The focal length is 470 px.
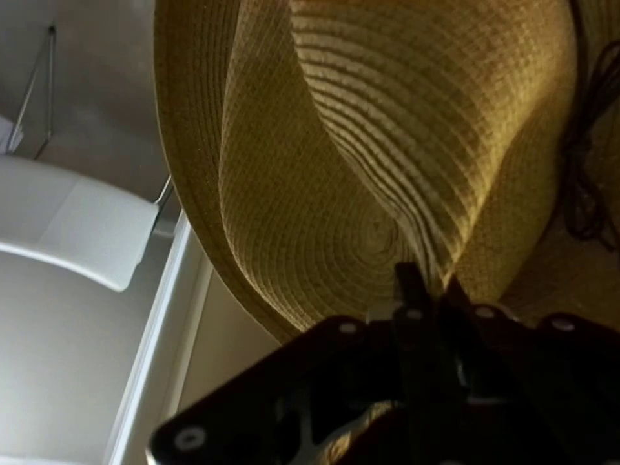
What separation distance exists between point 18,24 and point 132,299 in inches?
42.49

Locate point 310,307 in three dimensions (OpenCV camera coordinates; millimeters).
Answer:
(1, 31, 197)

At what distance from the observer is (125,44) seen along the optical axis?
164.6 centimetres

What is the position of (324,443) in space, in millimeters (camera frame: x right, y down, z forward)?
(4, 50, 112)

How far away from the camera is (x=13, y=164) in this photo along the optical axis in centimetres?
141.9

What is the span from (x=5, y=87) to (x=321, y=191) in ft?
6.812

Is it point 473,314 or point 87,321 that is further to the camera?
point 87,321

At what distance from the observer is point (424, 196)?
0.459 ft

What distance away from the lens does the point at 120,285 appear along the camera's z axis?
4.203 ft

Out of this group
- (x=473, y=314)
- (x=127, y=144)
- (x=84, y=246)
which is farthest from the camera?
(x=127, y=144)

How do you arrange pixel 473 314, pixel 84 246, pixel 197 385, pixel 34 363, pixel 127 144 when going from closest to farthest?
pixel 473 314 < pixel 197 385 < pixel 84 246 < pixel 34 363 < pixel 127 144

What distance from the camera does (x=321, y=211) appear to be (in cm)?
19.6

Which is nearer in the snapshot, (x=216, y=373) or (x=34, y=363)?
(x=216, y=373)

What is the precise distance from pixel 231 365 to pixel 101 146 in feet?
6.342

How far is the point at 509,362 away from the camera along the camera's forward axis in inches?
3.81

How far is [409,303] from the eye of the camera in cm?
13.3

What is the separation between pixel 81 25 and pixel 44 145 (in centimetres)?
69.0

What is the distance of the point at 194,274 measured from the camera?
45.3 cm

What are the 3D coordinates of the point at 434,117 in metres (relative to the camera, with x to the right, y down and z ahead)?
(0.036, -0.033, 0.135)

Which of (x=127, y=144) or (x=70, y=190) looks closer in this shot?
(x=70, y=190)

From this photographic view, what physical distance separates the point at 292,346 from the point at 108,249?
133.5cm

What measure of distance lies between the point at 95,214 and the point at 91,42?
0.656m

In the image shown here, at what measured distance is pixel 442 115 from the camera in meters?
0.135
